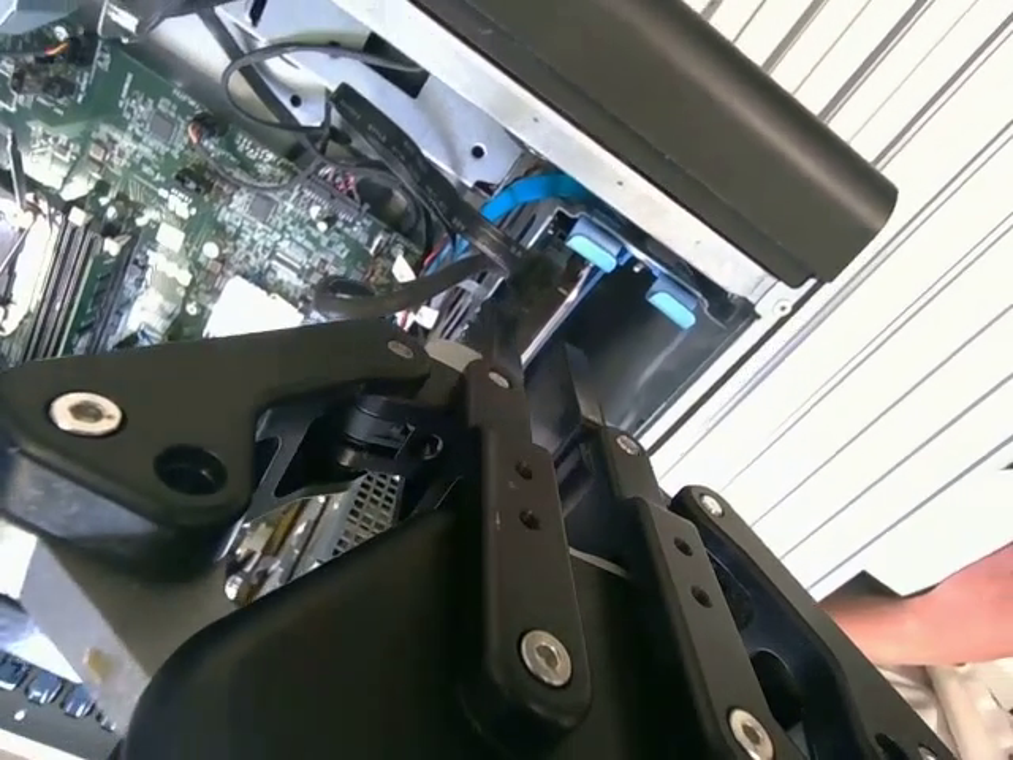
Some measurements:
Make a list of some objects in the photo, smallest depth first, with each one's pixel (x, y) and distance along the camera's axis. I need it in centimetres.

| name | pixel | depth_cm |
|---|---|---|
| blue cable | [559, 186] | 19.8 |
| black cable | [266, 53] | 22.3 |
| black cable | [54, 49] | 30.2 |
| green circuit board | [108, 135] | 32.0 |
| black cable | [236, 178] | 32.6 |

